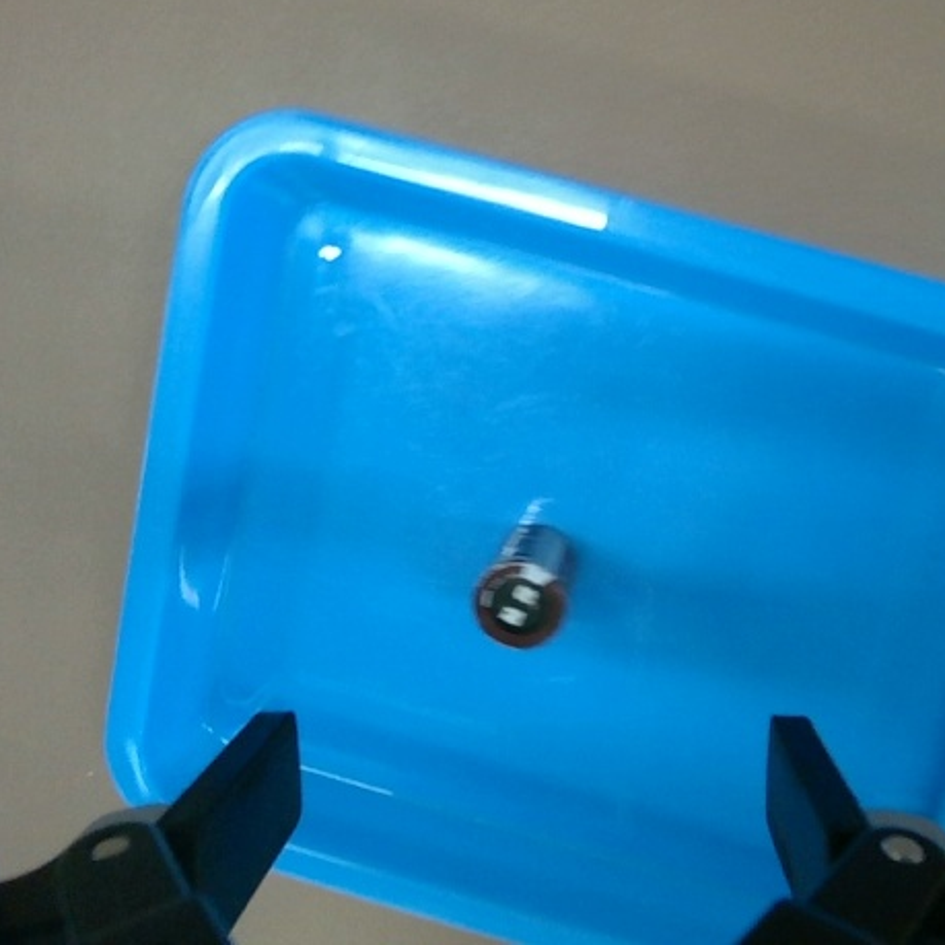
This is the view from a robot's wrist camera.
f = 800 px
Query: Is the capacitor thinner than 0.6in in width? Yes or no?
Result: No.
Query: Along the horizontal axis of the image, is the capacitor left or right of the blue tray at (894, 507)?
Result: Left.
